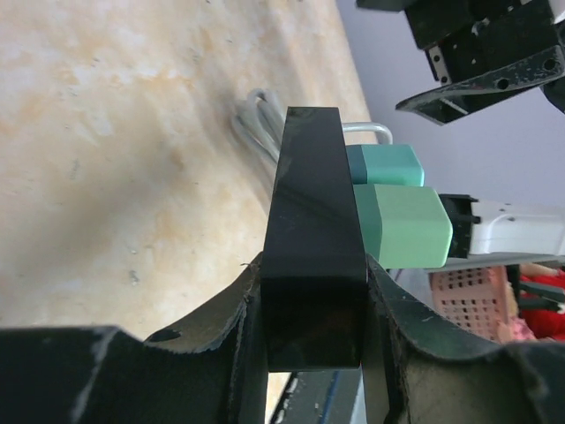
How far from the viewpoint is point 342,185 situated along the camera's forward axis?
0.148 metres

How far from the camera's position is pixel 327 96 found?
530 millimetres

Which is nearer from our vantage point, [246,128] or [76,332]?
[76,332]

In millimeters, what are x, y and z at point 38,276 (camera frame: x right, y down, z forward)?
(-107, 28, 176)

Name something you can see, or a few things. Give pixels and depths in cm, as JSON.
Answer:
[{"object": "black power strip", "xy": [313, 222], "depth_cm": 13.0}]

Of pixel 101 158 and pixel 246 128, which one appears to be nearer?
pixel 101 158

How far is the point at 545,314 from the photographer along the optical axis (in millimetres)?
1260

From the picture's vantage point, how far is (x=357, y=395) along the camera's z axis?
435 mm

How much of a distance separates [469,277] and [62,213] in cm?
92.1

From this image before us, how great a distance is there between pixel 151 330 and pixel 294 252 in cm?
14.0

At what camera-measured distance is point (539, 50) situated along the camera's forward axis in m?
0.268

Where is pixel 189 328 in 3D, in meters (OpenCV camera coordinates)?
(-0.019, 0.024, 0.079)

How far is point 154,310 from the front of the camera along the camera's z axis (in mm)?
225

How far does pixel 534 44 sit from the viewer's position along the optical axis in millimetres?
269

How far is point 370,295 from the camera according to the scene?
0.108 m

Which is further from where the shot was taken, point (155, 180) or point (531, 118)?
point (531, 118)

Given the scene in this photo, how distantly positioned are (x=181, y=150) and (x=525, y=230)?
0.416m

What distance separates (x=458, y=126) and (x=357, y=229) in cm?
71.6
